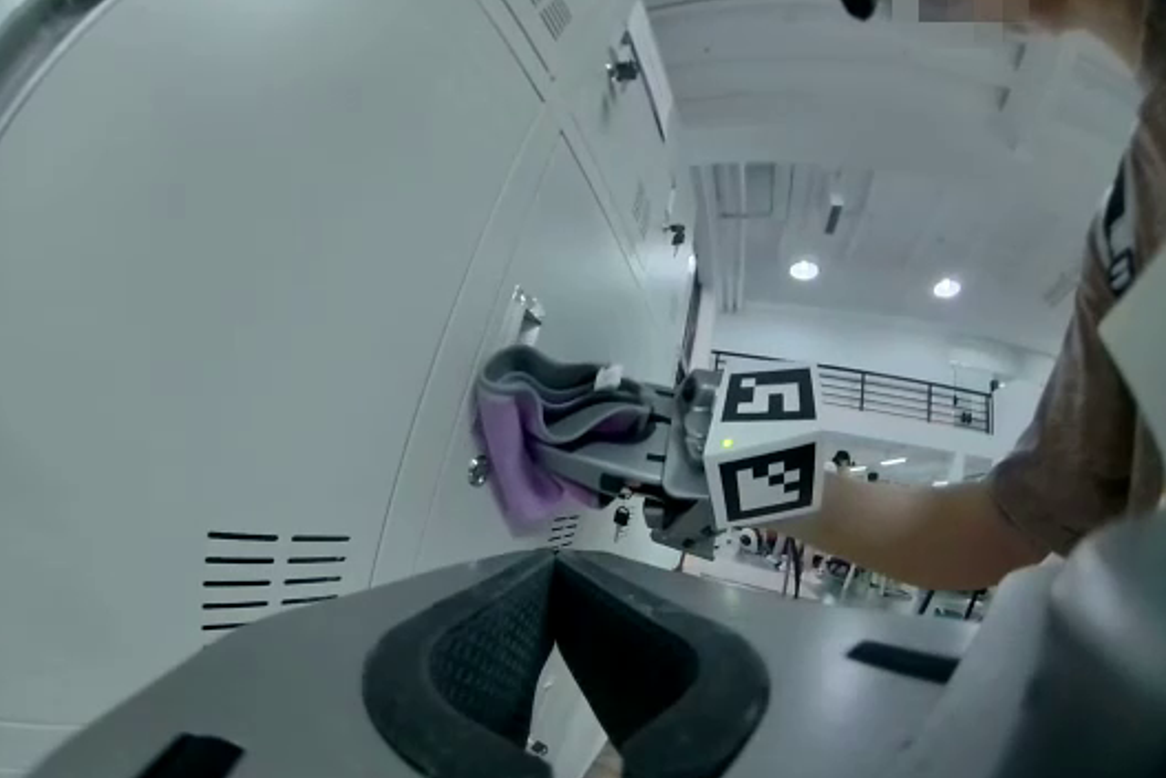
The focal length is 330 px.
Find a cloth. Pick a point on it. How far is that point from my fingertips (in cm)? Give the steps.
Where the fingertips would meet: pixel (566, 547), depth ~ 11.0 cm
Cloth: pixel (531, 396), depth ~ 20.4 cm
Forward = object depth - fingertip depth = 20.4 - 11.0 = 9.4 cm
Right of the fingertips ~ -1.5 cm
Down from the fingertips ~ -5.2 cm
Distance = sqrt(forward**2 + right**2 + down**2) = sqrt(9.4**2 + (-1.5)**2 + (-5.2)**2) = 10.8 cm
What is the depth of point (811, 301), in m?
4.791
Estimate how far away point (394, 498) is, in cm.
16.6
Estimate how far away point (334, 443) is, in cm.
13.5
